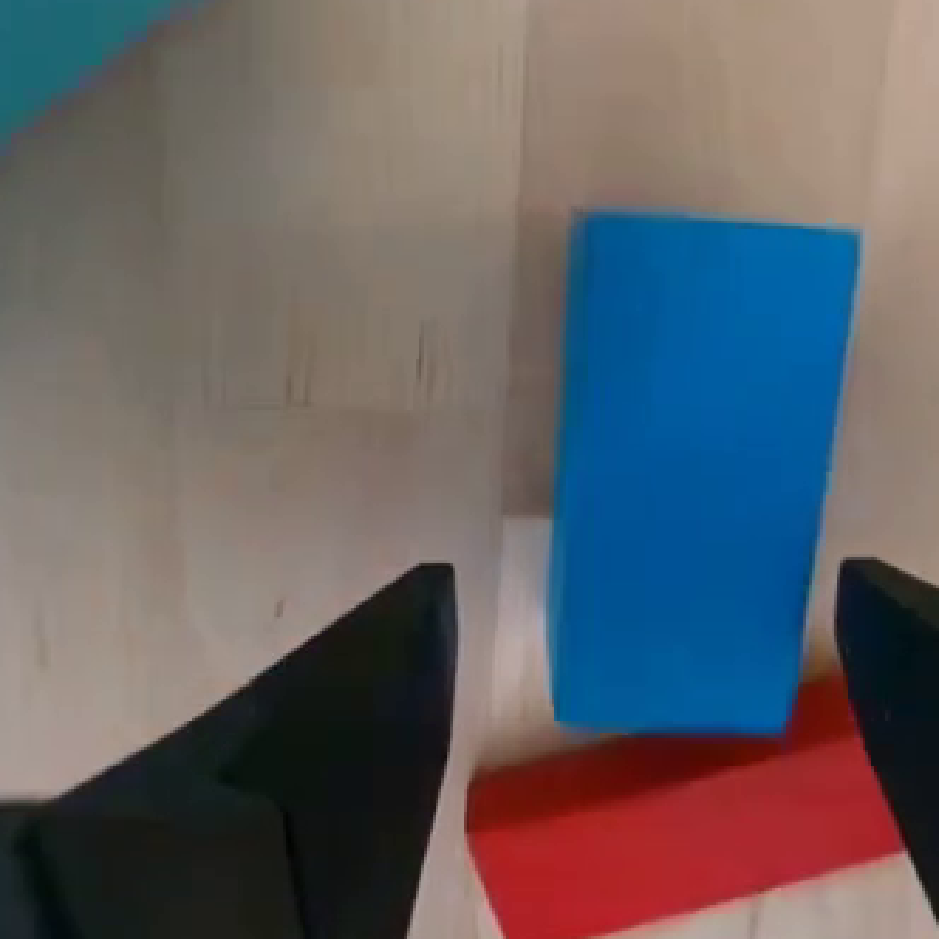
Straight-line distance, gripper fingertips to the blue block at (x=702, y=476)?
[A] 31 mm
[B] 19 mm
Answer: B
